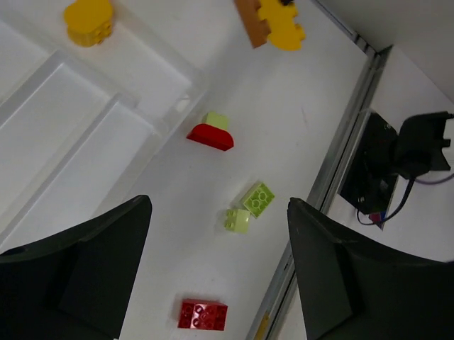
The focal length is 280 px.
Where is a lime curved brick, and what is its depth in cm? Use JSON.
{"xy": [257, 198], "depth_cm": 41.4}
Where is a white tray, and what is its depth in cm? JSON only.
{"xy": [79, 138], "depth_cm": 34.2}
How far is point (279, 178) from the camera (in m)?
0.456
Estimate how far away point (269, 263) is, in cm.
42.6
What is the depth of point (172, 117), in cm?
39.8
